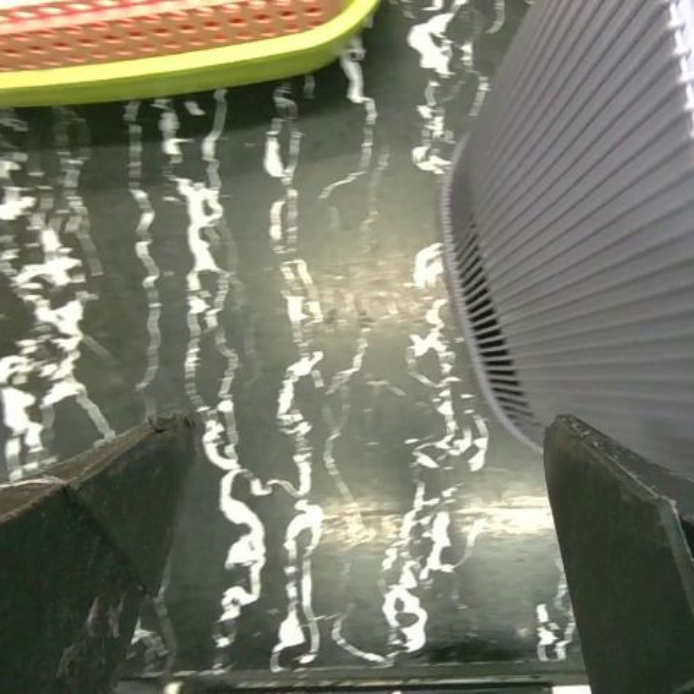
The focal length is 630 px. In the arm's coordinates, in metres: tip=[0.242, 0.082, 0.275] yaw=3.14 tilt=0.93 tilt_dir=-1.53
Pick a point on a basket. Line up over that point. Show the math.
Basket: at (10, 36)
Going straight down, the gripper lands at: (403, 400)
Gap right in the picture: about -0.198 m
Gap up in the picture: about 0.193 m
Picture right, in the arm's axes = (cos(yaw), sin(yaw)) = (cos(3.14), sin(3.14)) = (-1.000, 0.002)
Picture up, in the arm's axes = (-sin(yaw), cos(yaw)) = (-0.002, -1.000)
Move = gap right * picture right + gap up * picture up = -0.198 * (-1.000, 0.002) + 0.193 * (-0.002, -1.000) = (0.198, -0.193) m
Goal = tip + move = (0.242, 0.082) + (0.198, -0.193) = (0.440, -0.111) m
Length of the move = sqrt(0.198^2 + (-0.193)^2) = 0.277 m
Already lined up (within 0.02 m)? 0.277 >= 0.02, so no
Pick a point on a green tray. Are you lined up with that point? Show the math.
Green tray: at (282, 57)
Going straight down, the gripper lands at: (403, 400)
Gap right in the picture: about -0.062 m
Gap up in the picture: about 0.193 m
Picture right, in the arm's axes = (cos(yaw), sin(yaw)) = (cos(3.14), sin(3.14)) = (-1.000, 0.002)
Picture up, in the arm's axes = (-sin(yaw), cos(yaw)) = (-0.002, -1.000)
Move = gap right * picture right + gap up * picture up = -0.062 * (-1.000, 0.002) + 0.193 * (-0.002, -1.000) = (0.062, -0.193) m
Goal = tip + move = (0.242, 0.082) + (0.062, -0.193) = (0.304, -0.111) m
Length of the move = sqrt(0.062^2 + (-0.193)^2) = 0.203 m
Lined up (within 0.02 m)? 0.203 >= 0.02, so no
